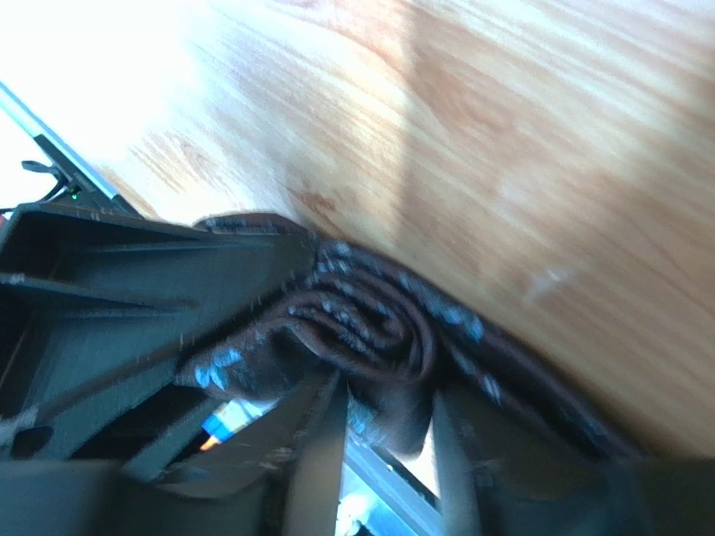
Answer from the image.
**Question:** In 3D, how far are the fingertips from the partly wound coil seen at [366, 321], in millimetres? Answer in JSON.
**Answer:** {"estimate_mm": 22}

